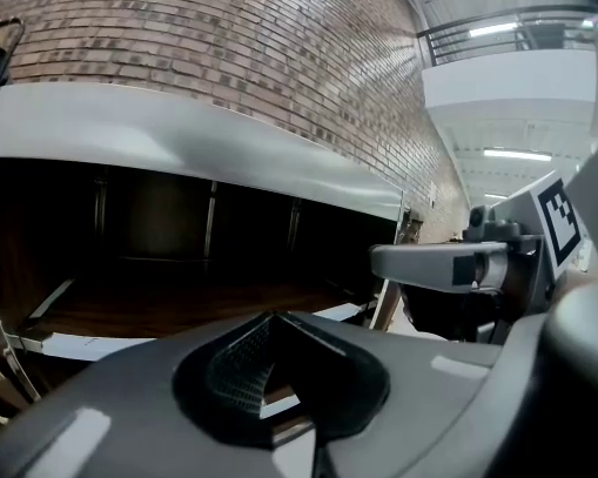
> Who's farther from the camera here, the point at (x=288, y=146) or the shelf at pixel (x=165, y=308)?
The shelf at pixel (x=165, y=308)
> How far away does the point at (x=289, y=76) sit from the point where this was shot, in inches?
~26.6 in
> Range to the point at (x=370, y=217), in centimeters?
~49.8 cm
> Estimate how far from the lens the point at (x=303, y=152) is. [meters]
~0.218 m
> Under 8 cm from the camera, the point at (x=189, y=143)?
No
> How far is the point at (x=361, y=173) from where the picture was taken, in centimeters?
~29.7 cm
